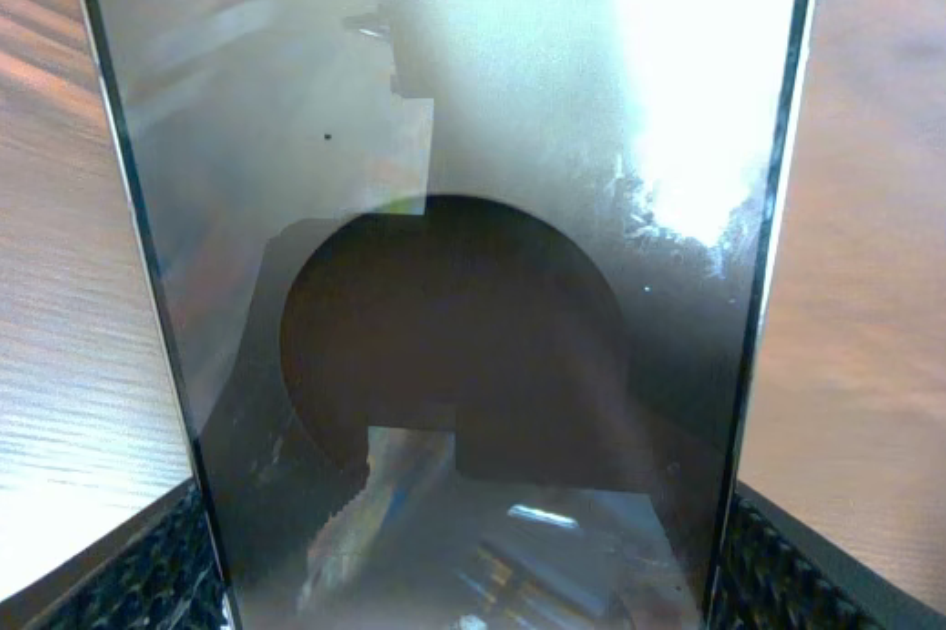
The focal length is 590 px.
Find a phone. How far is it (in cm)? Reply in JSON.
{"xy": [454, 162], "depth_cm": 7.2}
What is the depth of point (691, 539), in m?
0.087
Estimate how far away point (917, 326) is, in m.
0.415
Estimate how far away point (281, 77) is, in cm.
6.9
